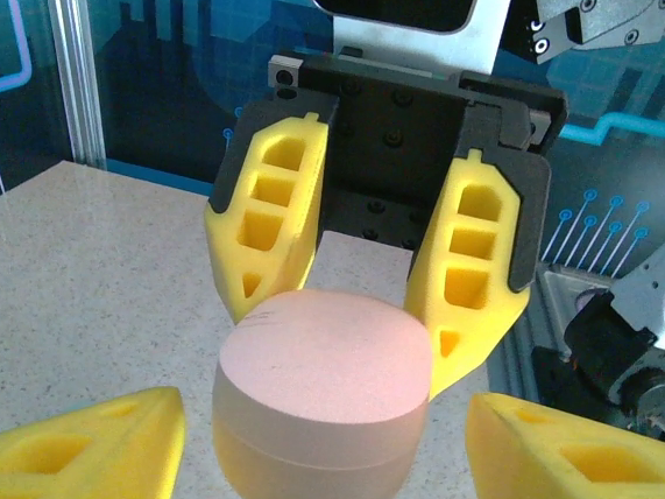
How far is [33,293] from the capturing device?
496 mm

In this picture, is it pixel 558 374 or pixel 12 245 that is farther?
pixel 12 245

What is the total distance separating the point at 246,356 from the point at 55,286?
0.53m

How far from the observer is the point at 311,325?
0.09m

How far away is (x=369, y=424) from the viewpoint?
0.07 metres

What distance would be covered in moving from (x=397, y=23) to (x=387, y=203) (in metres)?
0.06

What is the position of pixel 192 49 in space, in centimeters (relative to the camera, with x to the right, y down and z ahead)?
(-20.8, -29.7, 66.4)

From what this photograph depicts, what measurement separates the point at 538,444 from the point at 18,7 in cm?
77.7

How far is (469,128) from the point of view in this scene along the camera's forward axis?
0.412 ft

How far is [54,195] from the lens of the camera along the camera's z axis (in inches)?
25.97

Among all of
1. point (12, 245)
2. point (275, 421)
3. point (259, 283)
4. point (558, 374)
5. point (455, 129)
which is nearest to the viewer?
point (275, 421)

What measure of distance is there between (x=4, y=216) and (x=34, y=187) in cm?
8.6

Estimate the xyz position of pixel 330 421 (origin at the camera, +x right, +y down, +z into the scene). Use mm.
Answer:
(0, 26, 69)

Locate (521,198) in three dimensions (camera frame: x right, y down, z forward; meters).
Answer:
(0.048, -0.013, 0.118)

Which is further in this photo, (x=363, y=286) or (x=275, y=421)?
(x=363, y=286)

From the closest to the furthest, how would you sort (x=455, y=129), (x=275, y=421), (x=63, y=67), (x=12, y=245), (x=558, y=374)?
(x=275, y=421), (x=455, y=129), (x=558, y=374), (x=12, y=245), (x=63, y=67)

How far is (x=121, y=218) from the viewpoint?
25.24 inches

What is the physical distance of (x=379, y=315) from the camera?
9.4cm

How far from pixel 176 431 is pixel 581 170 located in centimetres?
68.6

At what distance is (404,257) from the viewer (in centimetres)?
67.8

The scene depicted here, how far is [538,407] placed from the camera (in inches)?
3.22

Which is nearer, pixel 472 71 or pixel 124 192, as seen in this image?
pixel 472 71

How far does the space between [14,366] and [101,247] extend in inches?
7.83
